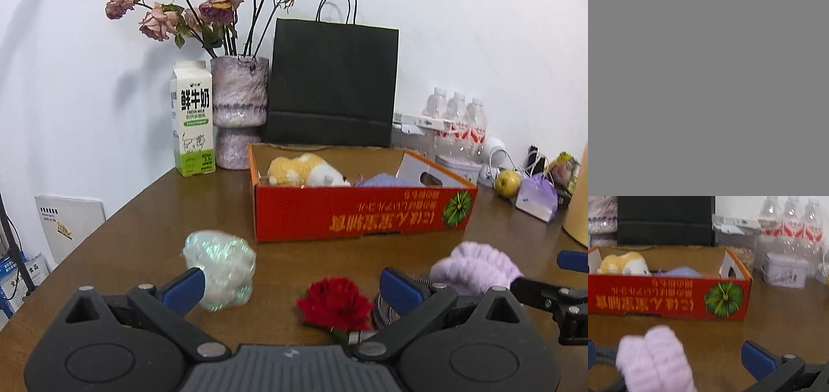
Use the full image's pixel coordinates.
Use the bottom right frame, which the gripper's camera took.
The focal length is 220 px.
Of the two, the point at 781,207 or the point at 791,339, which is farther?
the point at 781,207

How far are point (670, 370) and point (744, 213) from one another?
536mm

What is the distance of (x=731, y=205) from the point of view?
595 millimetres

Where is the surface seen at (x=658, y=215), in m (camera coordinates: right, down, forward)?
(-0.119, -0.195, 0.520)

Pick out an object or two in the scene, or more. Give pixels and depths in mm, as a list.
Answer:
- tin [785, 270]: 503 mm
- orange cardboard box [651, 296]: 321 mm
- coiled metal spring [607, 372]: 217 mm
- yellow-and-white plush toy [623, 263]: 450 mm

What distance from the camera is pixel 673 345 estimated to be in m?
0.190

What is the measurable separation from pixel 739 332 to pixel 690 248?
10.64 inches

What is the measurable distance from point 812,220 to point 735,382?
495 millimetres

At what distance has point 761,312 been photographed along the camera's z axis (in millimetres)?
384

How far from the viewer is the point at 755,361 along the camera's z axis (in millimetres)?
118

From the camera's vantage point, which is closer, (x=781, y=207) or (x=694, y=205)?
(x=694, y=205)

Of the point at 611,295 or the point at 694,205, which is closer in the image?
the point at 611,295

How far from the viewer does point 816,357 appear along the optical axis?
271 millimetres

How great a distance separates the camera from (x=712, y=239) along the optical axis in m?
0.530

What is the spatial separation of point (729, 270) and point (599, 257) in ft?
1.024

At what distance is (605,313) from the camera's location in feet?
1.085

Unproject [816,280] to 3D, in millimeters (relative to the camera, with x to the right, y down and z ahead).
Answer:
(310, -37, 586)

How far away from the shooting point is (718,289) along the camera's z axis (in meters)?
0.324
